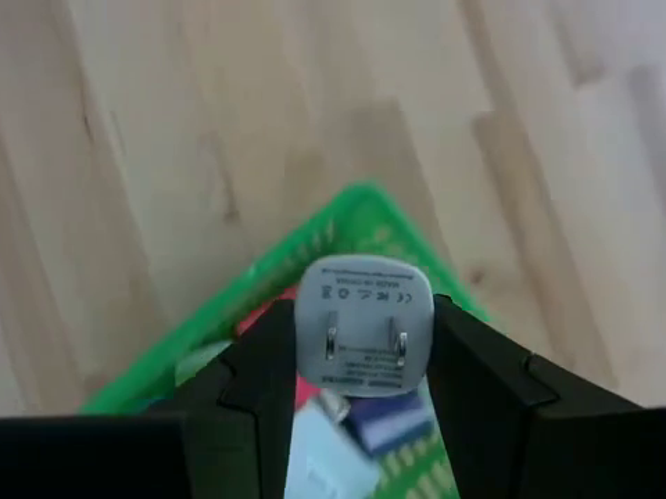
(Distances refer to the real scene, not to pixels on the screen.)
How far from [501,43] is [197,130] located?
153mm

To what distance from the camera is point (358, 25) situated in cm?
21.4

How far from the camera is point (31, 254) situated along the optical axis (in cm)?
19.9

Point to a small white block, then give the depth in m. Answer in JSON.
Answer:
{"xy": [362, 312], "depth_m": 0.097}

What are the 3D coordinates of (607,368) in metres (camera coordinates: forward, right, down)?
(0.220, 0.133, 0.058)

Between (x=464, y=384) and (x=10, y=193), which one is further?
(x=10, y=193)

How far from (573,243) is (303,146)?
139mm

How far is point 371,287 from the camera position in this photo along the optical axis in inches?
3.83

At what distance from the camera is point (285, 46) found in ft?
0.69

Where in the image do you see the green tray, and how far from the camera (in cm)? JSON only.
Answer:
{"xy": [357, 221], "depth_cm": 16.8}

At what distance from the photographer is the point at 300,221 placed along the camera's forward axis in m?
0.21

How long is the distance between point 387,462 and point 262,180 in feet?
0.43

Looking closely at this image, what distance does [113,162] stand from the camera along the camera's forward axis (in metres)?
0.20

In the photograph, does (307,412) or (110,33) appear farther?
(110,33)

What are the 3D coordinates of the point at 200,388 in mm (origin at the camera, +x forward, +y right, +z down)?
(65, -19, 20)

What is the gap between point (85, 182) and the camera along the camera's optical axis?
202 millimetres

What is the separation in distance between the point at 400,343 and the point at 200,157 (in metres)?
0.15

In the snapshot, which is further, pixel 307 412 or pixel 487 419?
pixel 307 412

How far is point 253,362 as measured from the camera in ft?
0.24
